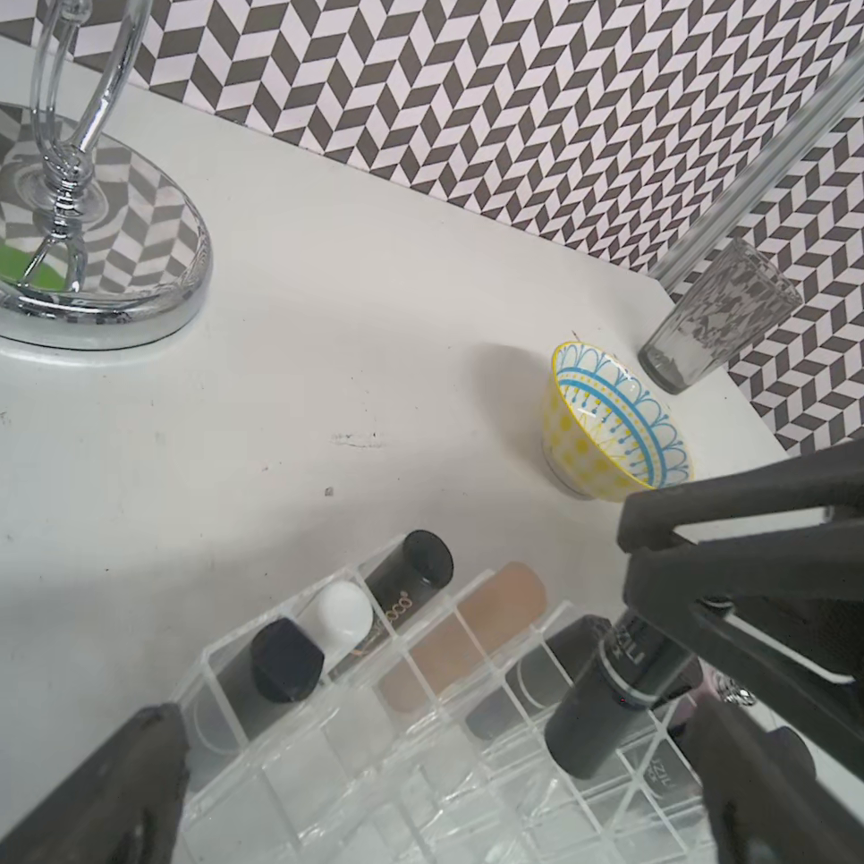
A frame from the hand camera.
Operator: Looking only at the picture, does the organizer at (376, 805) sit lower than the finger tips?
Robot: Yes.
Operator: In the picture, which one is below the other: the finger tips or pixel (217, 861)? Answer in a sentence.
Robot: Pixel (217, 861) appears below the finger tips in the picture.
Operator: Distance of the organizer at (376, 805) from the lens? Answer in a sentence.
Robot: Along the camera's viewing axis, the organizer at (376, 805) is 21.5 centimetres out.
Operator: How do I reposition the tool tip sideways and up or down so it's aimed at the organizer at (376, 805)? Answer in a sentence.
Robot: Aiming the tool tip at the organizer at (376, 805) without moving forward requires 1.4 centimetres left and 13.7 centimetres down.
